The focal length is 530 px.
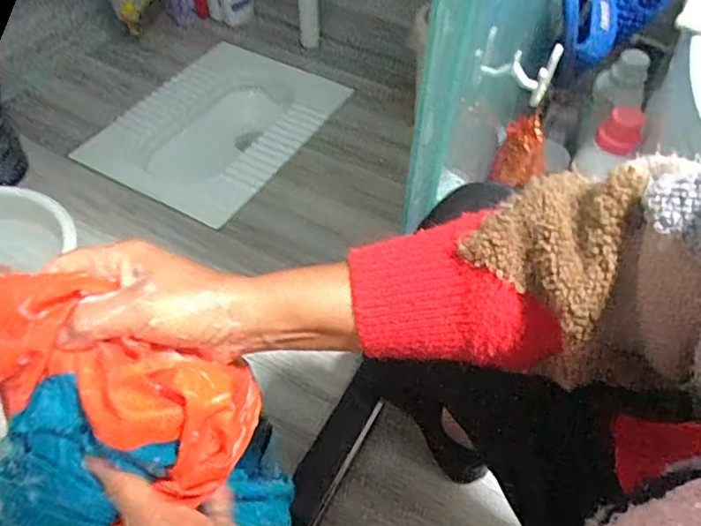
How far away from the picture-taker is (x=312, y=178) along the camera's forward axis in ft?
3.947

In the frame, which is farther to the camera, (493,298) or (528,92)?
(528,92)

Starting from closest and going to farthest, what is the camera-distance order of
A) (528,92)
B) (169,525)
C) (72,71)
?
(169,525)
(528,92)
(72,71)

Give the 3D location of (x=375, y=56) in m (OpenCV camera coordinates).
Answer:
(0.068, -0.557, 1.438)

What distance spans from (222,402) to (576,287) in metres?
0.198

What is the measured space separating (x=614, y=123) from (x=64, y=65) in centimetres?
123.7

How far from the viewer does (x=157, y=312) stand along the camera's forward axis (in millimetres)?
285

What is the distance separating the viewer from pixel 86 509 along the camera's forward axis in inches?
11.19

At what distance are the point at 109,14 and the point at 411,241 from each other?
1.362m

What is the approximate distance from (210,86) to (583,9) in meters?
0.981

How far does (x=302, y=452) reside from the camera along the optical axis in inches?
29.61

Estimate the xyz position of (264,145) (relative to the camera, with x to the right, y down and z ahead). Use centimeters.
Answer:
(-20.8, -28.5, 128.6)

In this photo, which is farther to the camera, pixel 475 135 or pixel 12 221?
pixel 12 221

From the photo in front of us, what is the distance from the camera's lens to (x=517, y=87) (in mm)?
703

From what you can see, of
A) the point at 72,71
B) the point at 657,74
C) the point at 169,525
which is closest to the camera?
the point at 169,525

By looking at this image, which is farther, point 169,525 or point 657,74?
point 657,74

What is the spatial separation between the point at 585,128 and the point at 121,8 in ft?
3.854

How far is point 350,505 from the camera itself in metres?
0.730

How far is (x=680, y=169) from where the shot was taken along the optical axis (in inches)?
10.89

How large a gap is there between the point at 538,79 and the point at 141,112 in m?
1.077

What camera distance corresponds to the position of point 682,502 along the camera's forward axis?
0.643ft

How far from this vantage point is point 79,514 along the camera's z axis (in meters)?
0.282

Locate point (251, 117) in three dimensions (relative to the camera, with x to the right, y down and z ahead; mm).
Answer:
(-267, -390, 1428)
